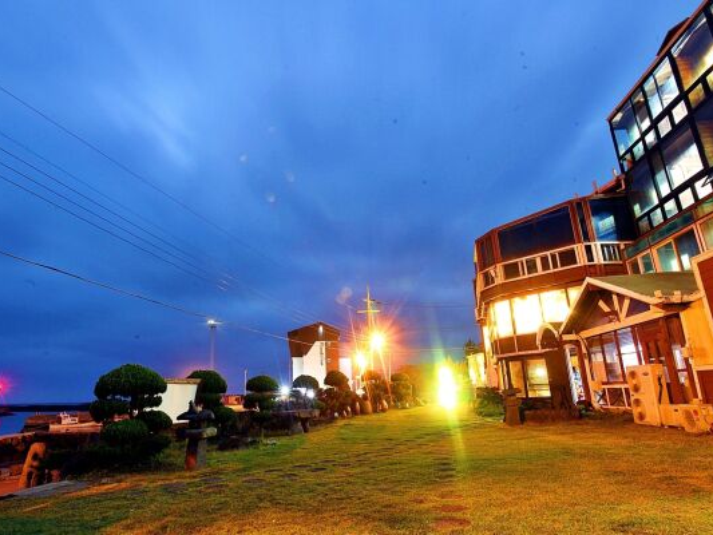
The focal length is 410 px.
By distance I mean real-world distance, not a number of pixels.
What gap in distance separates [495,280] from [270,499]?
20305mm

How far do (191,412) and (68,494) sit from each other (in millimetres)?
2950

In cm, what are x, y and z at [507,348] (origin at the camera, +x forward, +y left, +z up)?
(2295, -824, -445)

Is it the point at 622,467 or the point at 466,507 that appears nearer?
the point at 466,507

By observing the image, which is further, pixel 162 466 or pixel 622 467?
pixel 162 466

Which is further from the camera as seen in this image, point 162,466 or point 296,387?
point 296,387

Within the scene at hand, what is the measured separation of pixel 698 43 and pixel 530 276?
11.7 meters

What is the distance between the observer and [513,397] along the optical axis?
15.2m

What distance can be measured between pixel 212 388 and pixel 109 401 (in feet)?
17.3

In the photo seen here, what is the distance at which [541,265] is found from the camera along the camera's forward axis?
22365 mm

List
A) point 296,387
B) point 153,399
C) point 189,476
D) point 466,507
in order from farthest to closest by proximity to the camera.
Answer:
point 296,387 > point 153,399 > point 189,476 > point 466,507

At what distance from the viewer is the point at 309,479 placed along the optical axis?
7738 millimetres

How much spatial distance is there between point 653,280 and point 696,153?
700 cm

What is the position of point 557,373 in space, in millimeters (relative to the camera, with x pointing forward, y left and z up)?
(19277, -9138, -4875)

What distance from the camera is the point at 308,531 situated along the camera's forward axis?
15.4 feet

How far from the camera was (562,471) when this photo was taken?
7156 millimetres

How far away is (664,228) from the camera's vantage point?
59.1 ft

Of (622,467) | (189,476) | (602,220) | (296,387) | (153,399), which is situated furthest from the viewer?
(296,387)

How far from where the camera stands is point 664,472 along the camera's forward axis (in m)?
6.73

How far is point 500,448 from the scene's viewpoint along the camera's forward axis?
1008 centimetres

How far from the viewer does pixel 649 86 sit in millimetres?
19826

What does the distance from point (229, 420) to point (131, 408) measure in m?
5.14

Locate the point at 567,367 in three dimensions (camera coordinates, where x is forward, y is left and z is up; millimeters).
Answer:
(18935, -9443, -4481)
